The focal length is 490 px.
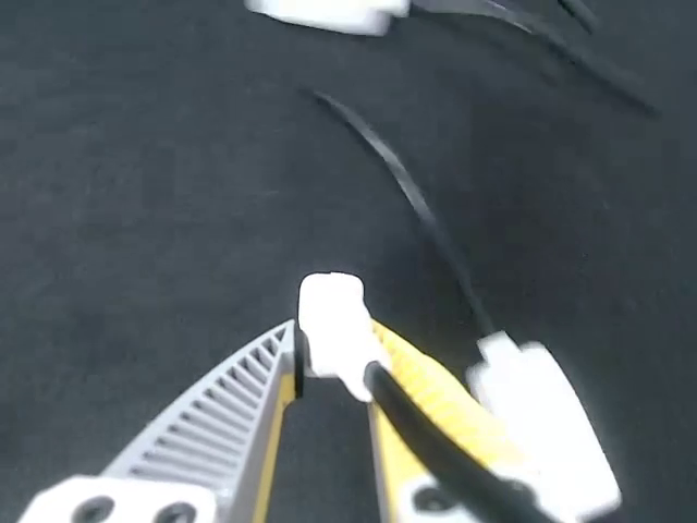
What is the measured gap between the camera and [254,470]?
0.284ft

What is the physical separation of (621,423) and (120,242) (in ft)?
0.67

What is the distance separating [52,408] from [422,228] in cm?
14.8

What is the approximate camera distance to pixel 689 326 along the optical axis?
0.21 metres

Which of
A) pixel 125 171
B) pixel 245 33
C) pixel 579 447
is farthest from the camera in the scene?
pixel 245 33

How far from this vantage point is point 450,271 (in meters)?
0.20

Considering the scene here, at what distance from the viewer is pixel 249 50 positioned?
210mm

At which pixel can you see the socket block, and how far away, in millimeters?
[536, 418], 163 millimeters

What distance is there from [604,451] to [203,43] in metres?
0.23

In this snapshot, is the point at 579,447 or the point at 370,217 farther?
the point at 370,217

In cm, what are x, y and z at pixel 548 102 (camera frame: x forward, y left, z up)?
(22.3, -9.5, 6.8)

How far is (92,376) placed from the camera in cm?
17.1

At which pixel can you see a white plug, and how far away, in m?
[330, 301], 0.125 m

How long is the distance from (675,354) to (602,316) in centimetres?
3.4

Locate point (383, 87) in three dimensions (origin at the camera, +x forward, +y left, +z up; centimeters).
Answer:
(21.5, -2.1, 7.2)

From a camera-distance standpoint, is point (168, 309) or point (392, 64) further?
point (392, 64)

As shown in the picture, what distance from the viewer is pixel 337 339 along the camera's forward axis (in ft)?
0.39

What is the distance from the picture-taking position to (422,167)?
8.17 inches

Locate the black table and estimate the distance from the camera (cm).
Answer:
(132, 162), 19.1 cm

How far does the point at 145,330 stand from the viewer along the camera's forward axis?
177mm
